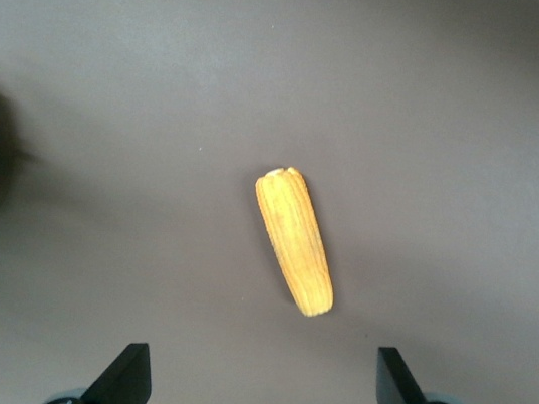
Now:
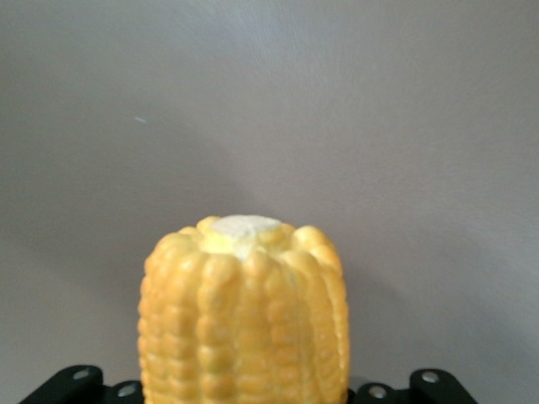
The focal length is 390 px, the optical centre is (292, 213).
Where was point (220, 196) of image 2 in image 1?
[245, 169]
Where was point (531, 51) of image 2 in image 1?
[351, 70]
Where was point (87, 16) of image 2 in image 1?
[167, 111]
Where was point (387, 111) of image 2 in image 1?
[303, 111]
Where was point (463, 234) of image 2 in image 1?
[351, 152]
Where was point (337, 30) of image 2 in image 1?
[273, 86]
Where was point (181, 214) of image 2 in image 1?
[231, 183]
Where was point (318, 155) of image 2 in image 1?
[281, 138]
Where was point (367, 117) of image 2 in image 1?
[296, 116]
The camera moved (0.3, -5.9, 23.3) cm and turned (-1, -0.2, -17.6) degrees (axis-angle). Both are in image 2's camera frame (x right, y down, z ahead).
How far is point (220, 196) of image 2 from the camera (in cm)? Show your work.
Same point in image 1: (245, 169)
Lens distortion: small
Corrected for the turn = (245, 169) rotated by (1, 0.2, 17.6) degrees = (263, 150)
Parallax in y = 150 - 196 = -46 px
Pixels from centre = 150 - 213 = -63 px
Depth = (focal length * move down - pixels from centre * move ahead) / parallax = (390 * (-5.9) - (-63) * 23.3) / (-46) = (-2301 - (-1467.9)) / (-46) = -833.1 / (-46) = 18.1 cm
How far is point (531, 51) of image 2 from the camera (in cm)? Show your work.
Same point in image 1: (351, 70)
Lens distortion: small
Corrected for the turn = (351, 70) rotated by (1, 0.2, 17.6) degrees = (395, 87)
Parallax in x = 395 - 531 = -136 px
Pixels from centre = 395 - 292 = 103 px
Depth = (focal length * move right - pixels from centre * move ahead) / parallax = (390 * 0.3 - 103 * 23.3) / (-136) = (117 - 2399.9) / (-136) = -2282.9 / (-136) = 16.8 cm
